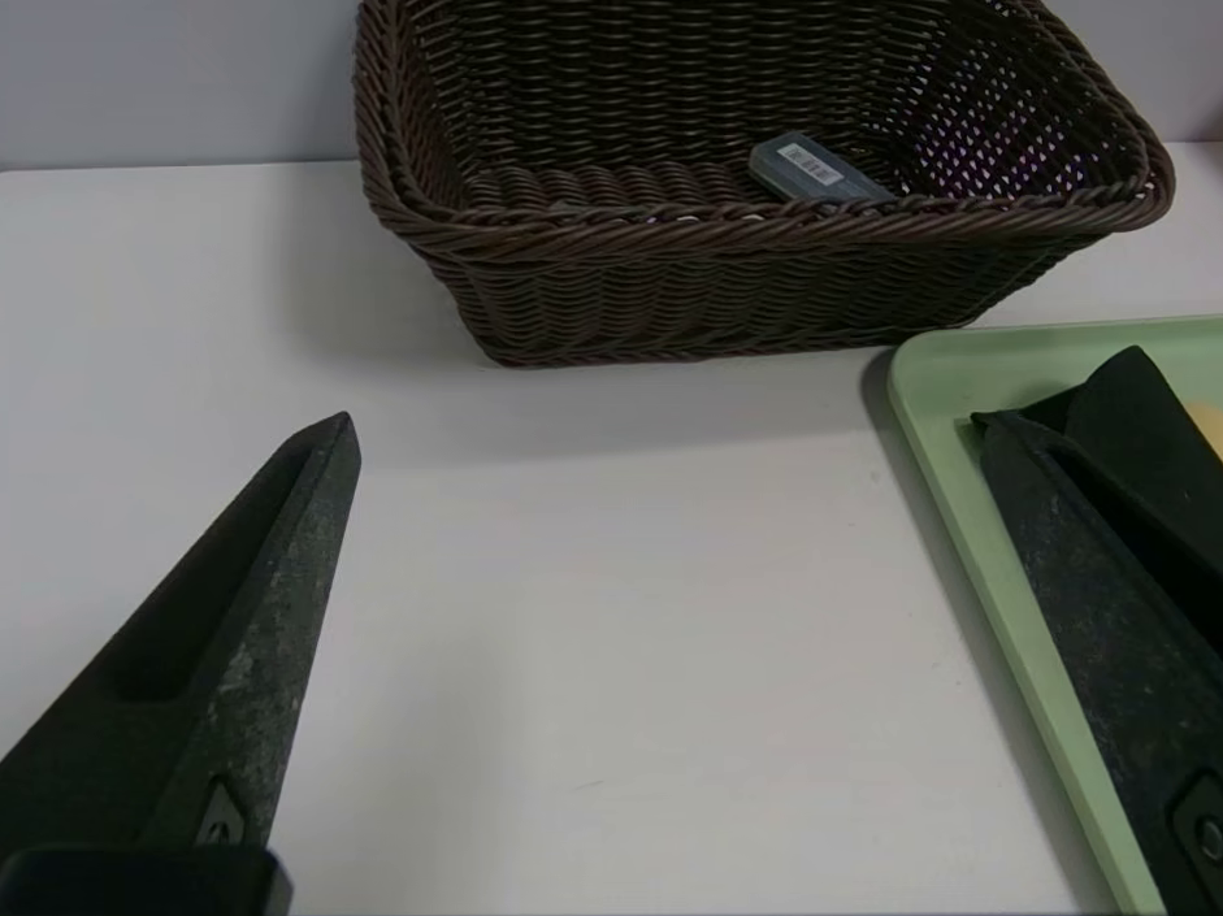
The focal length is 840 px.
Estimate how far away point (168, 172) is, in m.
0.433
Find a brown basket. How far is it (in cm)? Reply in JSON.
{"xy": [566, 118], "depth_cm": 41.7}
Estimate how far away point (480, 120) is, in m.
0.412
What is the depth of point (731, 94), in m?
0.420
